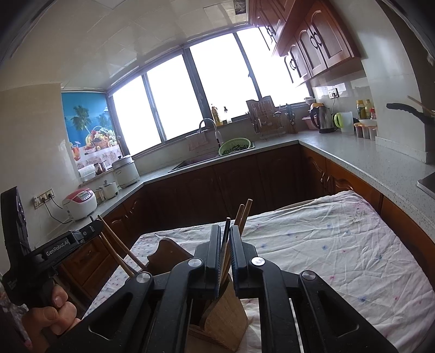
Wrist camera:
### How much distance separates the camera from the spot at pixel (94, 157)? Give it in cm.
159.6

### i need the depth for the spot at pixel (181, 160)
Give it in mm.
1941

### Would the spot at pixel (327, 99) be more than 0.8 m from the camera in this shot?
yes

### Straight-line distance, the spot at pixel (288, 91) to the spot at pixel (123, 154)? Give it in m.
2.375

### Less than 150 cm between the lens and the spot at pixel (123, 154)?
no

